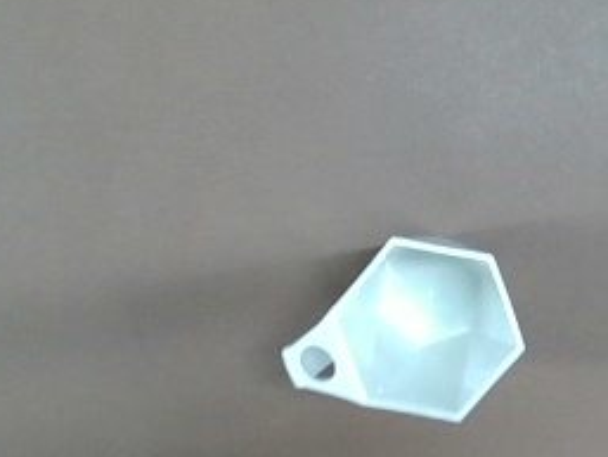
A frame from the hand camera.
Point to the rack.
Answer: not visible
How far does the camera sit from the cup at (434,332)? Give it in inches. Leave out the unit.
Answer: 18.6
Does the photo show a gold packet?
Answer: no
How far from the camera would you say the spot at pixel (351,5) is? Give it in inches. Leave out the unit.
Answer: 19.3
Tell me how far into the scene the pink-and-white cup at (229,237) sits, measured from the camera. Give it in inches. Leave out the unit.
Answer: not in the image
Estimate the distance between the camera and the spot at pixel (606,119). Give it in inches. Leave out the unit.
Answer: 18.6
